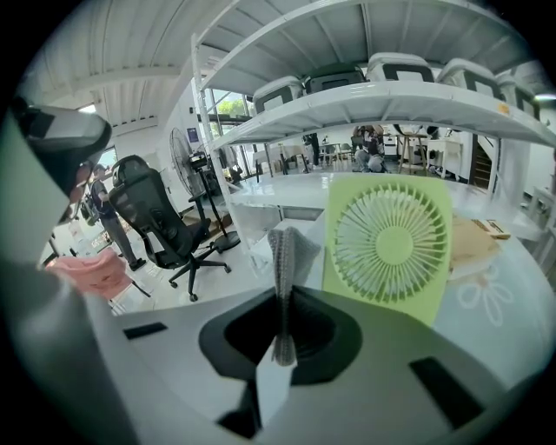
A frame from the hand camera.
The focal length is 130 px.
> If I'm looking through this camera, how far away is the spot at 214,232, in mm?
Around 1829 mm.
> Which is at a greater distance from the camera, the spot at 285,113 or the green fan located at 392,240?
The more distant is the spot at 285,113.
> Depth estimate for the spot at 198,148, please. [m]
Its depth is about 3.150 m.
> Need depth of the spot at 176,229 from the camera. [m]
It's about 0.786 m away.
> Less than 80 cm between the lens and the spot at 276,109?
Yes.
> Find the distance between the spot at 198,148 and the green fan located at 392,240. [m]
I get 4.537 m.
